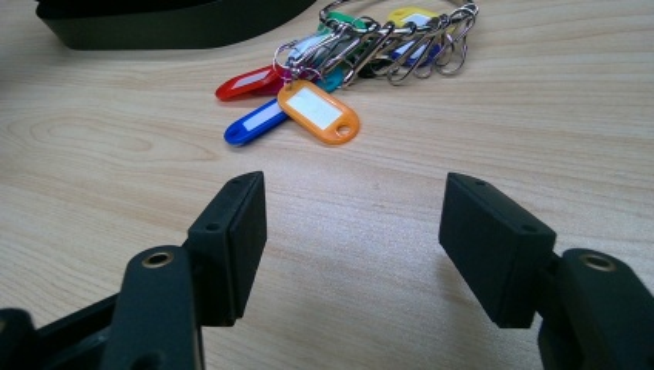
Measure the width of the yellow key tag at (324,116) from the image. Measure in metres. 0.022
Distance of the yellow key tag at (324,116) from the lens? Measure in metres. 0.162
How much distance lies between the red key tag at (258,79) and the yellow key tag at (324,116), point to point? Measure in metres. 0.052
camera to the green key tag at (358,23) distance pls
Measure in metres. 0.176
